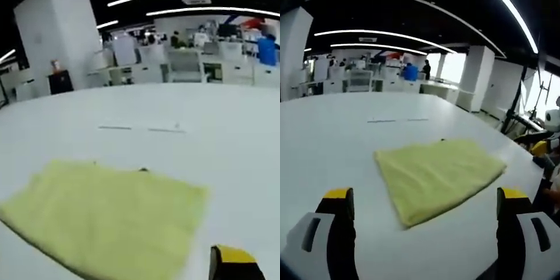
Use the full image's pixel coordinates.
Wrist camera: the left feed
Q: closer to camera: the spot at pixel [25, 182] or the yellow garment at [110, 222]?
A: The yellow garment at [110, 222], it seems.
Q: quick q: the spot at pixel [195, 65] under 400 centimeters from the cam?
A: Yes
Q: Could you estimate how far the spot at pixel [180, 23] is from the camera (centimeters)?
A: I'd say 594.9 centimeters.
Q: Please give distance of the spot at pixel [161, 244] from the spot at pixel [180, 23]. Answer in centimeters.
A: That's roughly 741.0 centimeters.
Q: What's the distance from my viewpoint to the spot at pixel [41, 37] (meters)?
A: Its depth is about 2.506 meters.
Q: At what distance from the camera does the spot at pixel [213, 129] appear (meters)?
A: The depth is 0.499 meters.
